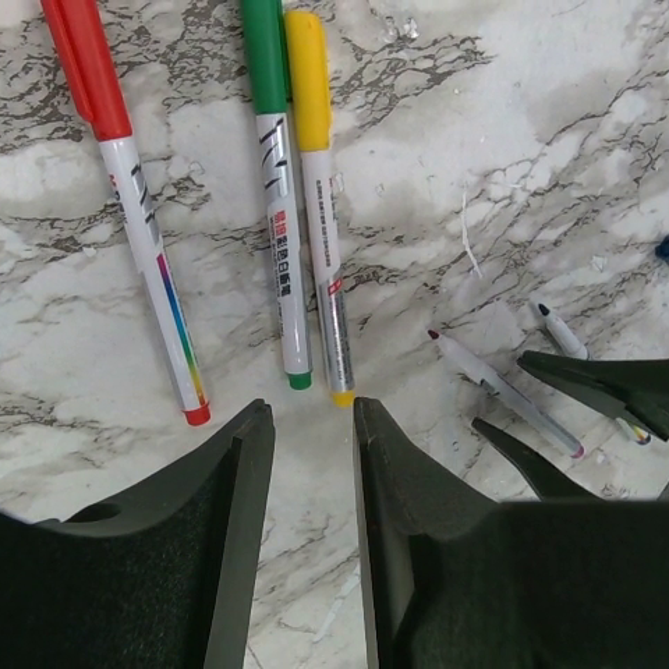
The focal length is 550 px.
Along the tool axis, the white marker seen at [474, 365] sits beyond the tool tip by 7 centimeters.
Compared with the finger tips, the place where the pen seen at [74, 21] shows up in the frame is higher.
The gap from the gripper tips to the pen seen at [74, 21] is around 12 centimeters.
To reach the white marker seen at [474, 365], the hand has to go right.
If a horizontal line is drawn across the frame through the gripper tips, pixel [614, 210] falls above it.
